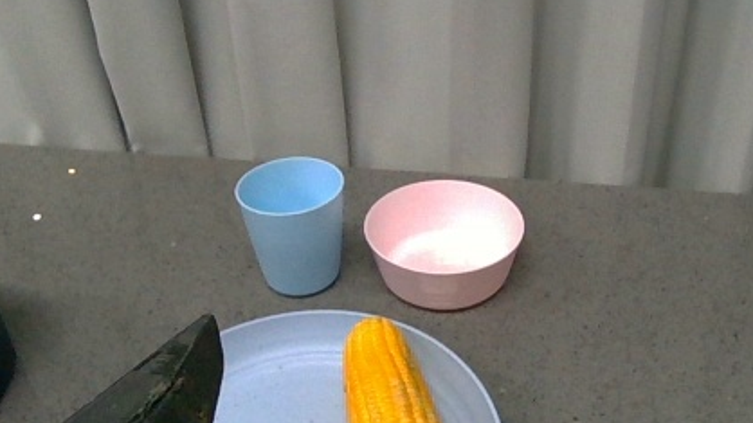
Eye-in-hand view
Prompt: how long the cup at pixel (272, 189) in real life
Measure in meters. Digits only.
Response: 0.103

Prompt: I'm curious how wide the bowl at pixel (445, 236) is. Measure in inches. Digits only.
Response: 4.5

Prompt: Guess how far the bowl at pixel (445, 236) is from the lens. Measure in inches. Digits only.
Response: 23.2

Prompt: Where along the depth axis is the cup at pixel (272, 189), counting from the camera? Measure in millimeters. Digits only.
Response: 544

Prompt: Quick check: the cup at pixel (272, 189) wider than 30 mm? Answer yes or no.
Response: yes

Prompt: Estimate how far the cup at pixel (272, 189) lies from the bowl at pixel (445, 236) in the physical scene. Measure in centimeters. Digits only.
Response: 14.4

